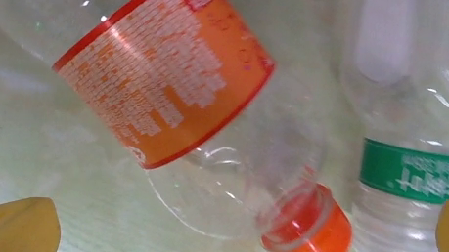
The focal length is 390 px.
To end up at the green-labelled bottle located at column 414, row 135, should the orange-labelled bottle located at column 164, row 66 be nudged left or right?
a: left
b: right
b
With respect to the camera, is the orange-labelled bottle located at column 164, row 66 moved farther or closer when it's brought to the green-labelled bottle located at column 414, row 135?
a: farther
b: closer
a
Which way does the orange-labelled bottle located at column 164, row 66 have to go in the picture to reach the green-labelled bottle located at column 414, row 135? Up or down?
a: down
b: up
a
